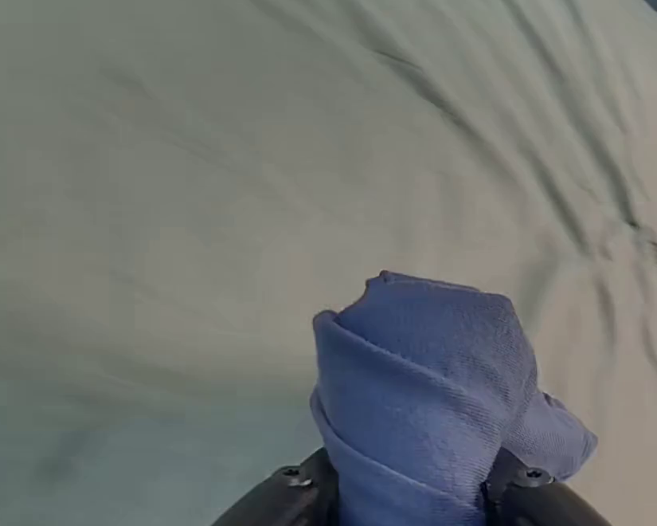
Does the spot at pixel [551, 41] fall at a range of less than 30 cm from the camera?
no
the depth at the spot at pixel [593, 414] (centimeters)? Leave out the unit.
26.7
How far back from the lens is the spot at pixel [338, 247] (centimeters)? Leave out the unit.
25.2
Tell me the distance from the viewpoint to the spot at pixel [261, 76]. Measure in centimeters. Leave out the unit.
27.6
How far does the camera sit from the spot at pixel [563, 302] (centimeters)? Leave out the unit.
29.1
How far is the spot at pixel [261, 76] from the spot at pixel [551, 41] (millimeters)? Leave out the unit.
349
